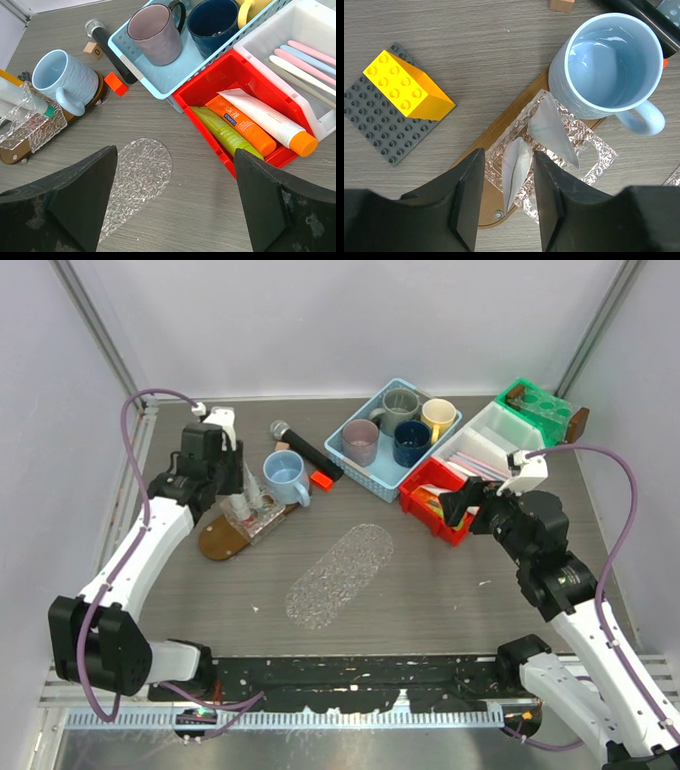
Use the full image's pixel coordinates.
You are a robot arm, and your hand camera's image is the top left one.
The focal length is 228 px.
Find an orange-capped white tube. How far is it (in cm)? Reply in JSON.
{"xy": [265, 116], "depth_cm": 31.2}
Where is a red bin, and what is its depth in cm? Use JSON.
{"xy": [201, 86], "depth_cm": 37.0}
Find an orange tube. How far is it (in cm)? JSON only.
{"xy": [240, 125], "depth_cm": 33.6}
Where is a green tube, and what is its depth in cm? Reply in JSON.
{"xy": [224, 132], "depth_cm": 32.8}
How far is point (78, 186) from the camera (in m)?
0.095
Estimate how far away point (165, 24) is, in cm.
44.0
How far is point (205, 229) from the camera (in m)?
0.342
